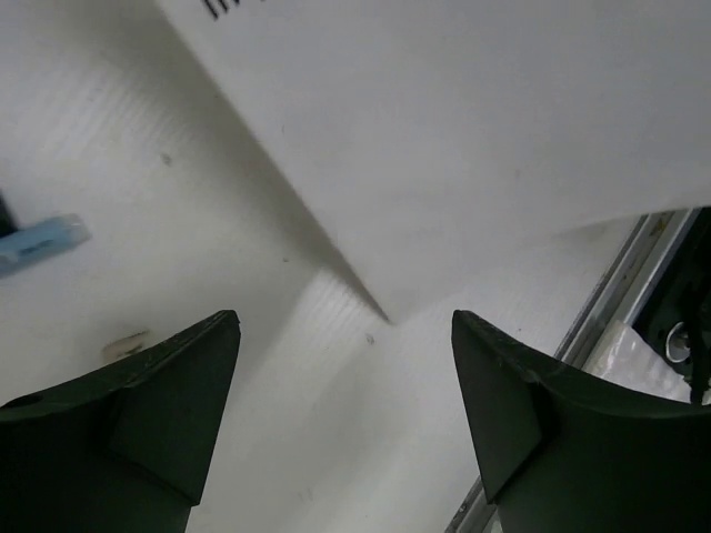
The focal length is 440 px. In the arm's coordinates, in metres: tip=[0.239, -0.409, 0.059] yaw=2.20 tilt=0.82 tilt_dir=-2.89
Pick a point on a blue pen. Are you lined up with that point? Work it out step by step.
Blue pen: pixel (56, 235)
Going straight down, the gripper lands at: (300, 292)
Error right in the image: about -0.092 m
Error up in the image: about 0.030 m
Image right, in the arm's axes = (cos(yaw), sin(yaw)) = (cos(2.20), sin(2.20)) = (-0.589, 0.808)
Image up, in the arm's axes = (-sin(yaw), cos(yaw)) = (-0.808, -0.589)
Move = error right * image right + error up * image up = -0.092 * (-0.589, 0.808) + 0.030 * (-0.808, -0.589) = (0.030, -0.092) m
New position = tip + move = (0.239, -0.409) + (0.030, -0.092) = (0.269, -0.501) m
Distance to move = sqrt(0.030^2 + (-0.092)^2) = 0.097 m
Lined up (within 0.02 m)? 0.097 >= 0.02, so no
